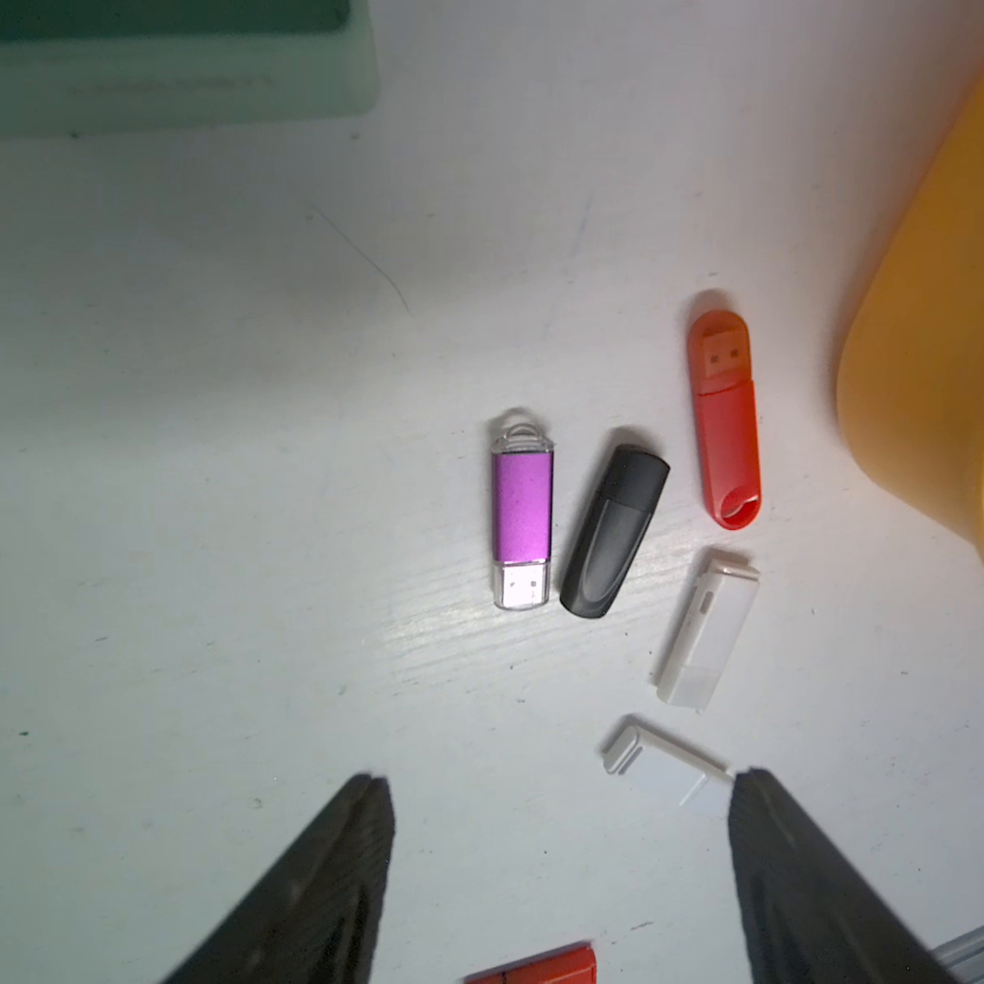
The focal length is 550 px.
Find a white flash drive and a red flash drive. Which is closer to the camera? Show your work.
White flash drive: at (725, 585), depth: about 18.2 cm
Red flash drive: at (719, 336), depth: about 15.3 cm
Depths: 15.3 < 18.2
Answer: red flash drive
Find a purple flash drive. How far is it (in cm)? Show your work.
Position in the image: (522, 453)
Edge pixels: (522, 420), (522, 608)
Span in pixels = 608 - 420 = 188 px
Actual span: about 5.3 cm
Depth = focal length * actual span / span in pixels = 550 * 5.3 / 188 = 15.5 cm
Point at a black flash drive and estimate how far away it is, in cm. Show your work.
Position in the image: (626, 497)
Edge pixels: (574, 613), (647, 451)
Span in pixels = sqrt((647 - 574)^2 + (613 - 451)^2) = 178 px
Actual span: about 5.2 cm
Depth = focal length * actual span / span in pixels = 550 * 5.2 / 178 = 16.1 cm
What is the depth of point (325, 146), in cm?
12.3
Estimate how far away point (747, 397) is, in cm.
16.1
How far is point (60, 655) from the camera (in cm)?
14.4
